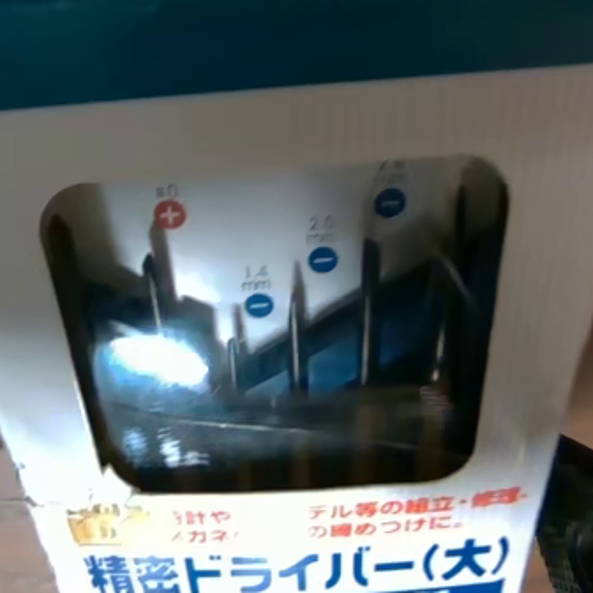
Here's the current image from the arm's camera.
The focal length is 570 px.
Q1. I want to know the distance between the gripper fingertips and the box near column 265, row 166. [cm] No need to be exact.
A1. I estimate 6 cm.

